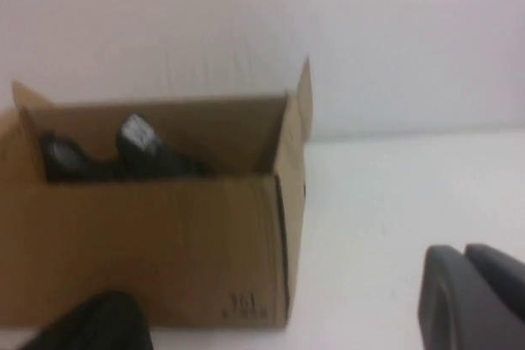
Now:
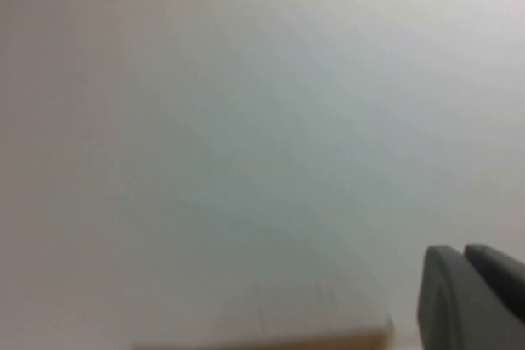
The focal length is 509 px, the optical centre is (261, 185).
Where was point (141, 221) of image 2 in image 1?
out of view
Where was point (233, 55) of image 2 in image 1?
out of view
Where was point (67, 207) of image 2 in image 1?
out of view
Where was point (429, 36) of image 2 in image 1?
out of view
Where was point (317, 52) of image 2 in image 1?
out of view
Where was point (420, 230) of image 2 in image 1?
out of view
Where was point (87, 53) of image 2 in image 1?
out of view
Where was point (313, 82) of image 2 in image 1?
out of view
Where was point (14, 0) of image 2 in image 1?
out of view
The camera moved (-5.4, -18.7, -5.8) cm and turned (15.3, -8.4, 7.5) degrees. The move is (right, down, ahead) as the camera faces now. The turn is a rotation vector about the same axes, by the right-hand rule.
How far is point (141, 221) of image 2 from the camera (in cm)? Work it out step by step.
In image 1: out of view, so can't triangulate
Estimated depth ≈ 77.8 cm
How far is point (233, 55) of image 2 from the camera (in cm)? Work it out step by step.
In image 1: out of view, so can't triangulate
Estimated depth ≈ 67.8 cm
